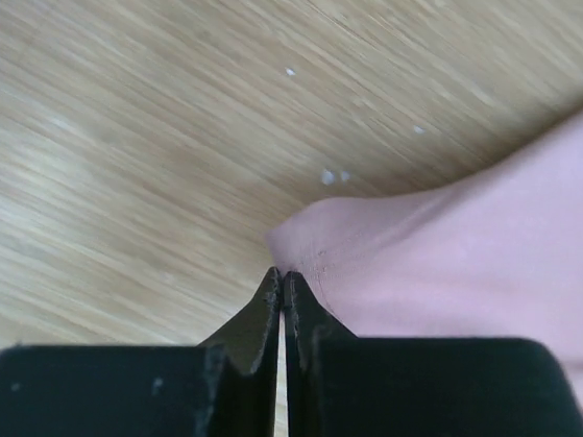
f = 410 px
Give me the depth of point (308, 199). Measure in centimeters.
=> 23.1 centimeters.
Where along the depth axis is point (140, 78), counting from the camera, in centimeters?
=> 20.5 centimeters.
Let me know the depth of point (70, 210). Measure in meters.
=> 0.205 meters.
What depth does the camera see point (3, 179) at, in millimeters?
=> 197 millimeters.
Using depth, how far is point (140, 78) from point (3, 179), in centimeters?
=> 8.2 centimeters.
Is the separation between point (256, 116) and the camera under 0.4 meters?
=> Yes.
